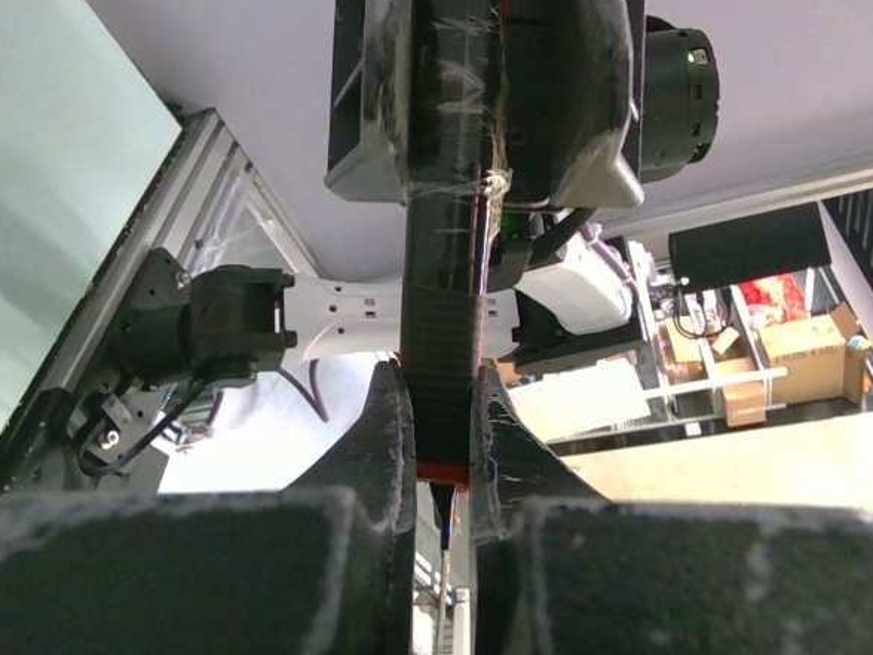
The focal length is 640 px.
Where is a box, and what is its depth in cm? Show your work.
Pixel: (805, 343)
Edges: (776, 366), (845, 353)
Apparent size = sqrt((845 - 776)**2 + (366 - 353)**2) = 70 px
Actual size ~ 40.1 cm
Depth = focal length * actual size / apparent size = 640 * 40.1 / 70 = 366.6 cm
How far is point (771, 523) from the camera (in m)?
0.033
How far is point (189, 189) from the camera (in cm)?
64.8
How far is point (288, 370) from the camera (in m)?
0.763
